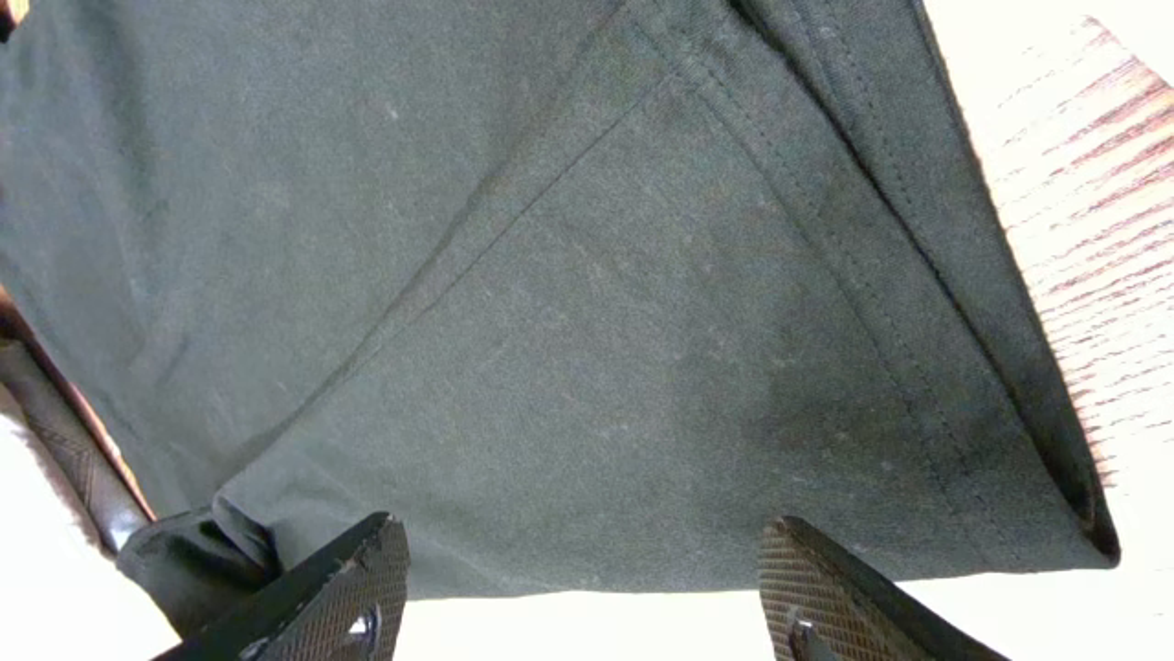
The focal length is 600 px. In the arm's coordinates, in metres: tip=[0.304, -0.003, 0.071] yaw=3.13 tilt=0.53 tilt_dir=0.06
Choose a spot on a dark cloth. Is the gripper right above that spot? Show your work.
Dark cloth: at (527, 272)
Going straight down, the gripper lands at: (737, 342)
Offset right in the image ≈ -0.068 m
Offset up in the image ≈ 0.006 m
Image right, in the arm's axes = (cos(yaw), sin(yaw)) = (cos(3.13), sin(3.13)) = (-1.000, 0.012)
Image up, in the arm's axes = (-sin(yaw), cos(yaw)) = (-0.012, -1.000)
Move = offset right × image right + offset up × image up = -0.068 × (-1.000, 0.012) + 0.006 × (-0.012, -1.000) = (0.068, -0.007) m
Goal = tip + move = (0.304, -0.003) + (0.068, -0.007) = (0.372, -0.010) m
Length of the move = √(0.068² + (-0.007)²) = 0.068 m
Lined up (within 0.02 m)? 0.068 ≥ 0.02, so no
